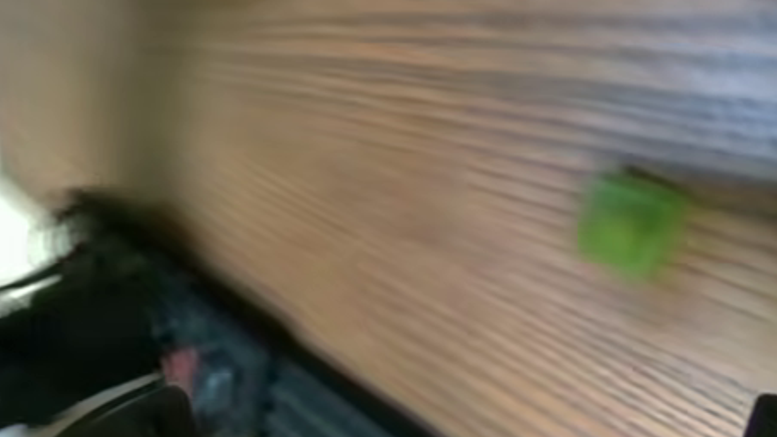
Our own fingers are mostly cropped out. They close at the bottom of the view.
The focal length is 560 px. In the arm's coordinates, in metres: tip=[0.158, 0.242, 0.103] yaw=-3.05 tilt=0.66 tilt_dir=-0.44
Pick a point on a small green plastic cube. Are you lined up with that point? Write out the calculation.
Small green plastic cube: at (633, 214)
Going straight down, the gripper lands at: (660, 290)
Offset right in the picture ≈ -0.008 m
Offset up in the picture ≈ 0.027 m
Picture right, in the arm's axes = (cos(yaw), sin(yaw)) = (cos(-3.05), sin(-3.05)) = (-0.996, -0.091)
Picture up, in the arm's axes = (-sin(yaw), cos(yaw)) = (0.091, -0.996)
Move = offset right · picture right + offset up · picture up = -0.008 · (-0.996, -0.091) + 0.027 · (0.091, -0.996) = (0.010, -0.026) m
Goal = tip + move = (0.158, 0.242) + (0.010, -0.026) = (0.168, 0.216) m
Distance to move = √(0.010² + (-0.026)²) = 0.028 m
Lined up (within 0.02 m)? 0.028 ≥ 0.02, so no
